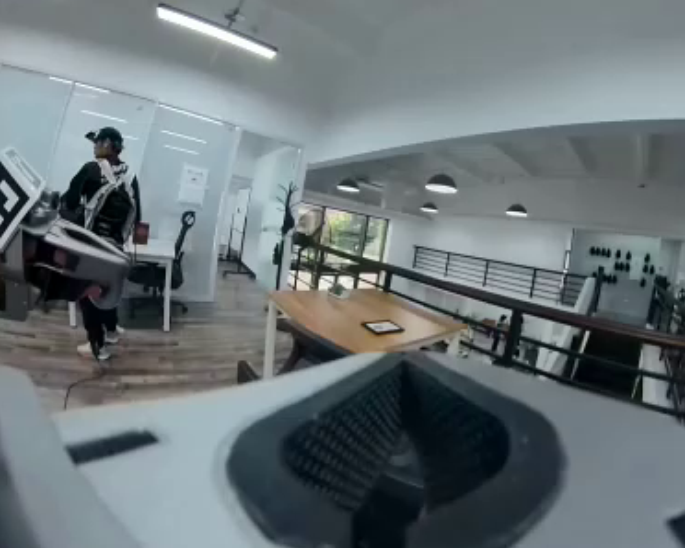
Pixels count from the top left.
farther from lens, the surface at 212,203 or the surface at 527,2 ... the surface at 212,203
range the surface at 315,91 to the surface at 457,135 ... 2.86 m
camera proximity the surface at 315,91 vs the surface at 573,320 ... the surface at 573,320
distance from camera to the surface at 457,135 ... 1.92 m
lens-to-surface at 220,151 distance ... 3.54 m
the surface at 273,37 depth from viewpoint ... 2.90 m
